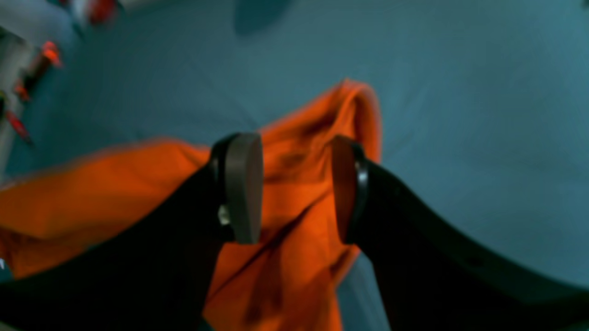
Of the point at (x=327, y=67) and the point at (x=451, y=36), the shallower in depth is the point at (x=451, y=36).
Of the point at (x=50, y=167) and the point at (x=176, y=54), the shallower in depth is the point at (x=176, y=54).
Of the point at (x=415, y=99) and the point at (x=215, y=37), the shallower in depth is the point at (x=415, y=99).
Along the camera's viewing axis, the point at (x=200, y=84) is 27 centimetres out.
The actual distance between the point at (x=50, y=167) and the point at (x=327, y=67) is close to 42 centimetres.
